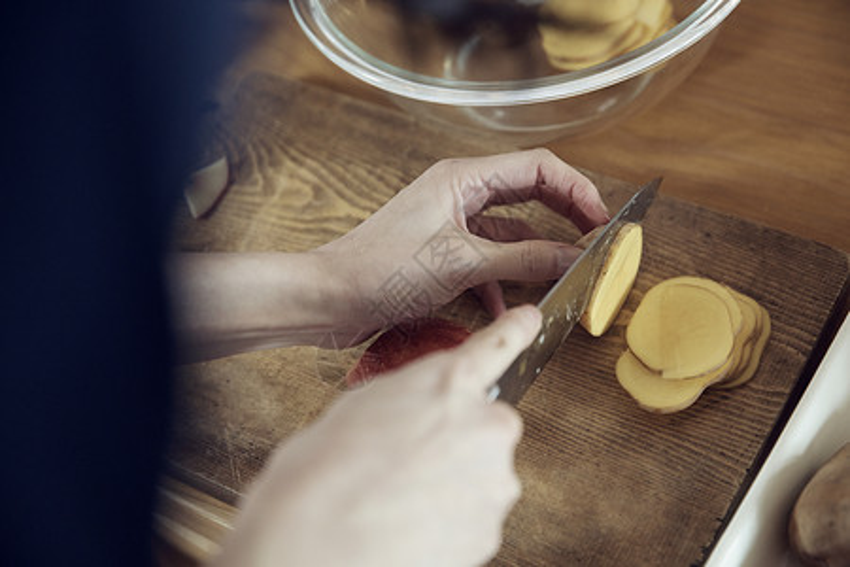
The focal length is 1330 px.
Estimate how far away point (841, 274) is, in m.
0.772
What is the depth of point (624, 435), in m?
0.745
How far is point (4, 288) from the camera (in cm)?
66.1
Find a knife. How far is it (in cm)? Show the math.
Location: (567, 301)
Opposite edges: (501, 399), (654, 180)
Apparent span = sqrt((654 - 501)^2 + (399 - 180)^2) = 267 px
Physical span ≈ 14.1 cm
Distance = focal length * physical span / apparent span = 1330 * 14.1 / 267 = 70.2 cm
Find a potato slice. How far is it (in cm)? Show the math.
Location: (614, 280)
Opposite edges: (592, 333), (637, 225)
Apparent span = sqrt((637 - 592)^2 + (333 - 225)^2) = 117 px
Physical span ≈ 6.6 cm
Distance = focal length * physical span / apparent span = 1330 * 6.6 / 117 = 75.0 cm
